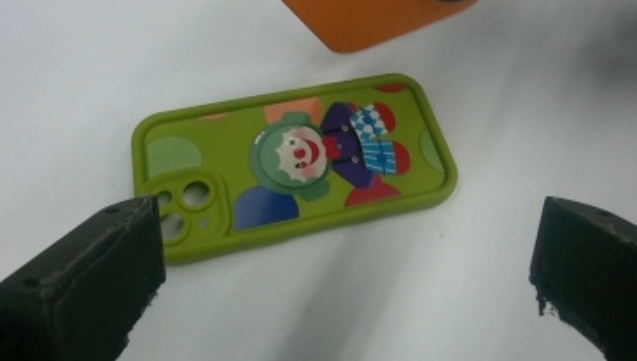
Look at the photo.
Which object has the greater depth, the green phone case at <291, 163> or the orange phone case at <363, 4>?
Answer:
the green phone case
How far off is the spot at pixel <364, 41> from whoever took this picture?
Answer:
approx. 17.4 cm
Need depth of the spot at pixel <205, 107> from the camera.
Answer:
approx. 19.0 cm
please estimate depth for the spot at pixel <65, 283>
Answer:
approx. 5.7 cm
Is the spot at pixel <501, 81> nearer the camera than the spot at pixel <174, 281> is? True or false?
Answer:
false
What's the range from the camera to the spot at pixel <226, 20>?
Answer:
approx. 23.2 cm
Tell me the distance from the camera to the spot at pixel <487, 0>.
Answer:
approx. 25.4 cm
